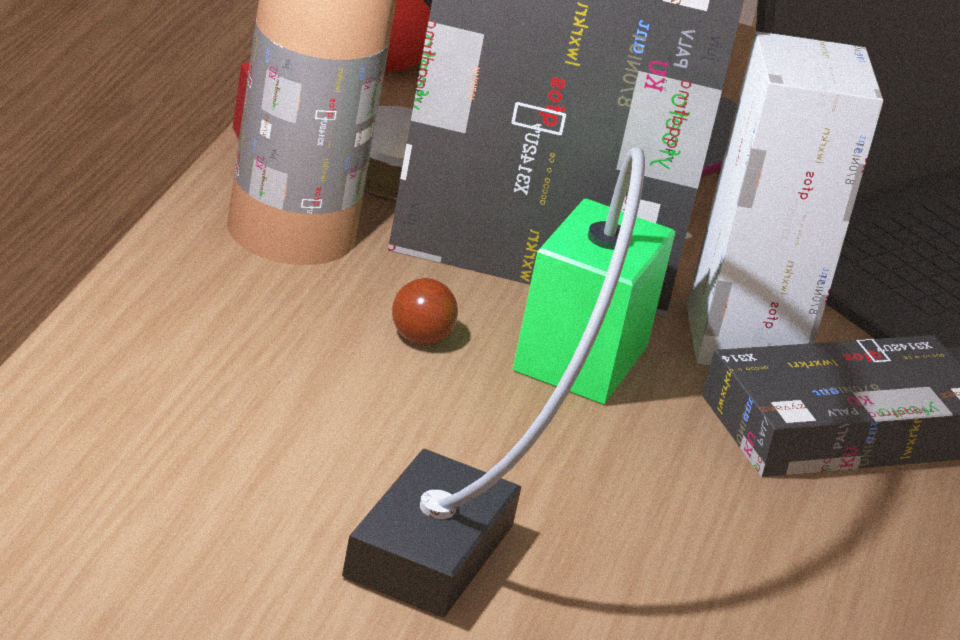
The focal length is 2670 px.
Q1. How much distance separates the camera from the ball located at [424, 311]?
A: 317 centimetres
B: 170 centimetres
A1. B

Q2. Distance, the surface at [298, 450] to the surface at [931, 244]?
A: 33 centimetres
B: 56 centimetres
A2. B

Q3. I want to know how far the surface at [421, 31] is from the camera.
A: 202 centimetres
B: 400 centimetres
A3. A

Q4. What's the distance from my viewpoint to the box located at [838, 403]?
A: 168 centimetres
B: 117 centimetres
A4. A

